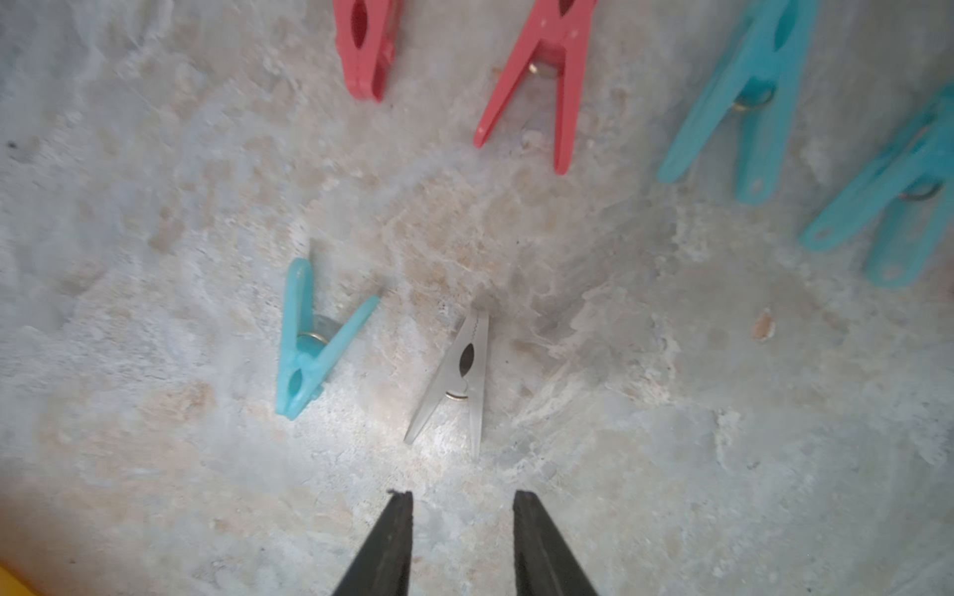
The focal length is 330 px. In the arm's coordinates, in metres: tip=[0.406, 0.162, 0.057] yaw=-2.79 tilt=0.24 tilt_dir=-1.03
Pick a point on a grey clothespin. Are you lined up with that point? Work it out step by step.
Grey clothespin: at (462, 382)
Spot straight below the gripper: (471, 422)
Offset right in the image: about -0.004 m
Offset up in the image: about 0.016 m
Image right, in the arm's axes = (cos(yaw), sin(yaw)) = (cos(-2.79), sin(-2.79)) = (-0.939, -0.344)
Image up, in the arm's axes = (-sin(yaw), cos(yaw)) = (0.344, -0.939)
Move = offset right * image right + offset up * image up = -0.004 * (-0.939, -0.344) + 0.016 * (0.344, -0.939) = (0.009, -0.014) m
Goal = tip + move = (0.406, 0.162) + (0.009, -0.014) = (0.415, 0.148) m
Length of the move = sqrt(0.009^2 + (-0.014)^2) = 0.017 m
Lined up (within 0.02 m)? 0.017 < 0.02, so yes
